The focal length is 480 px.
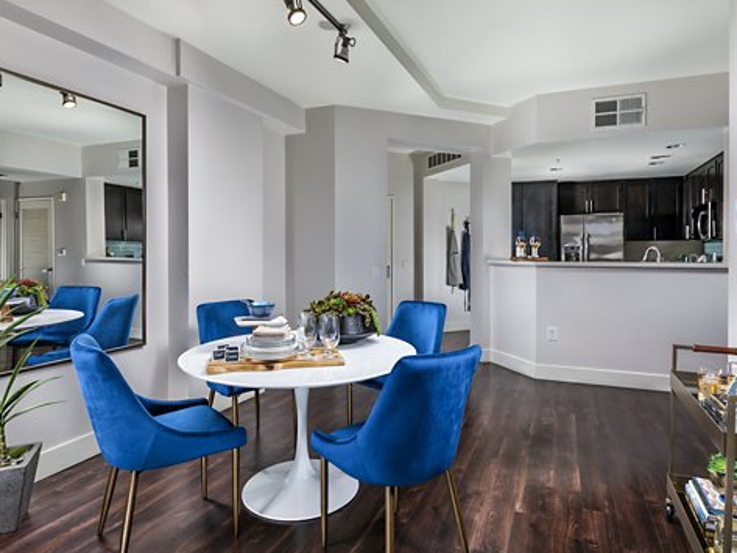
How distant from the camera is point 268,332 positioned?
2.08 metres

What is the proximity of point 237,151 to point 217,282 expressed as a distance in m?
1.03

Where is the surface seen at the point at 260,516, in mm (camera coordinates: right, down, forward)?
(-472, 1063, 2157)

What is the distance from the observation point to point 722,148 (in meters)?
4.82

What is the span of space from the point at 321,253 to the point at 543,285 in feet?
6.85

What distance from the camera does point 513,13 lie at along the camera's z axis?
113 inches

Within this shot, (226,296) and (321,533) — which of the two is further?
(226,296)

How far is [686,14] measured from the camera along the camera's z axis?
9.28ft

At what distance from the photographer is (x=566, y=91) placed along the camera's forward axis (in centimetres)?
422

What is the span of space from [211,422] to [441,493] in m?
1.16

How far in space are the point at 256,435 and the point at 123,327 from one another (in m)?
1.07

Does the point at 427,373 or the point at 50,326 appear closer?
the point at 427,373

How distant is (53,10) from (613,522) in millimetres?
3541

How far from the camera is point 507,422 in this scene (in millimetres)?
3295

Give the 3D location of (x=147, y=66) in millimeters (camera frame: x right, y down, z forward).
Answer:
(-1329, -1271, 2947)

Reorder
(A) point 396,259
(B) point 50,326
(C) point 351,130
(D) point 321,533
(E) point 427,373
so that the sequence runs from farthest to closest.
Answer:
(A) point 396,259 > (C) point 351,130 > (B) point 50,326 > (D) point 321,533 > (E) point 427,373

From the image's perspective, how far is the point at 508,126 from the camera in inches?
186

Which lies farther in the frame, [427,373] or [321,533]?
[321,533]

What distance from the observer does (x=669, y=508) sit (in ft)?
6.69

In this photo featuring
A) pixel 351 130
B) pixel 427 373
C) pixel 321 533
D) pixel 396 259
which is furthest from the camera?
pixel 396 259

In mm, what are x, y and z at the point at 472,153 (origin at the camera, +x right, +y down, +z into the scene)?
(1143, -1341, 5122)

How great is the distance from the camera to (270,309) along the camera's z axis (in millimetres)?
3131

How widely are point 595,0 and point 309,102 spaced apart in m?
2.46
